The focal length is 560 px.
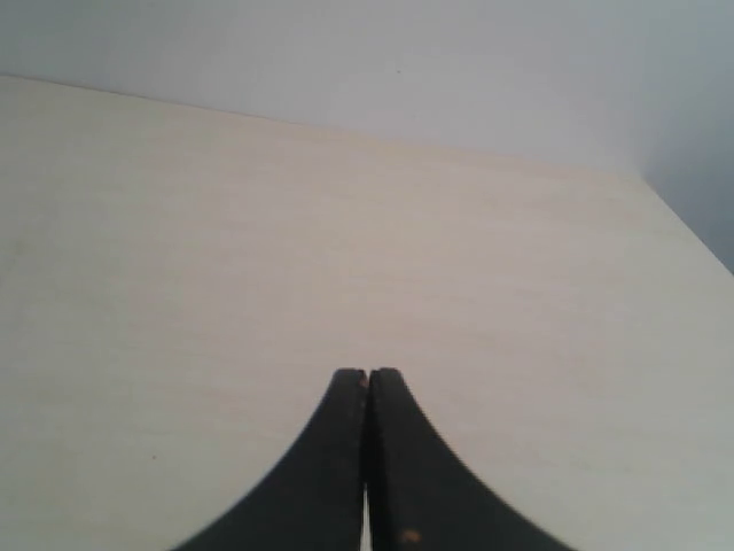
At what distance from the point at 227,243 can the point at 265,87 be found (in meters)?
0.258

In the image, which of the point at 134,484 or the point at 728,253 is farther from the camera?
the point at 728,253

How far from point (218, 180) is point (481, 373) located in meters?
0.295

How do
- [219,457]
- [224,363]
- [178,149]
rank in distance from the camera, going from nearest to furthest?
[219,457] < [224,363] < [178,149]

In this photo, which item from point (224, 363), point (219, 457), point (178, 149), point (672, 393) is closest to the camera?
point (219, 457)

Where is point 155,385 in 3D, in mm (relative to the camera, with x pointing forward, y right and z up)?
(320, -118, -73)

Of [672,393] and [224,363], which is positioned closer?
[224,363]

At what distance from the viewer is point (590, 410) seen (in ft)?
1.193

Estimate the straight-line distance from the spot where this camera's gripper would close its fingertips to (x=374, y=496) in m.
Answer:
0.025

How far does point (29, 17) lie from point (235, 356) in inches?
18.20

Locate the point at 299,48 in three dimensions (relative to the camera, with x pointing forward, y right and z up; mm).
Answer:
(602, -69, 219)

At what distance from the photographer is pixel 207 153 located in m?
0.557

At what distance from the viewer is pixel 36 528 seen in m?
0.248

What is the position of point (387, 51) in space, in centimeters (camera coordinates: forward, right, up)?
(60.5, 2.3, 21.7)

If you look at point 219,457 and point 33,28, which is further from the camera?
point 33,28

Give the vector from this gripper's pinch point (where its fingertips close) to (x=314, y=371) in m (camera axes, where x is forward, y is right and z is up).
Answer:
(0.228, -0.031, -0.040)

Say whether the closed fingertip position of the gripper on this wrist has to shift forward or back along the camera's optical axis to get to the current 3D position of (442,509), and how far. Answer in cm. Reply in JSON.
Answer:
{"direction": "back", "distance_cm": 5.1}

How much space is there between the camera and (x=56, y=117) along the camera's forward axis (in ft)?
1.842

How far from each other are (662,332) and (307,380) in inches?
11.41

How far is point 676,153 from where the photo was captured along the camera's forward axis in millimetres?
690

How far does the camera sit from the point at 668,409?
0.377 meters

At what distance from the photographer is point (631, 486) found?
0.321 meters

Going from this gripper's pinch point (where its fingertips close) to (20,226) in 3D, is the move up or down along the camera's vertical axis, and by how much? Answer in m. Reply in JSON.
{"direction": "up", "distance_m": 0.052}

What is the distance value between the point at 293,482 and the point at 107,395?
27.1 cm

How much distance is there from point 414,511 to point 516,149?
658 mm

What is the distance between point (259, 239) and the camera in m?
0.453

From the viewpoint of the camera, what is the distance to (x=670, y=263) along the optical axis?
0.544 metres
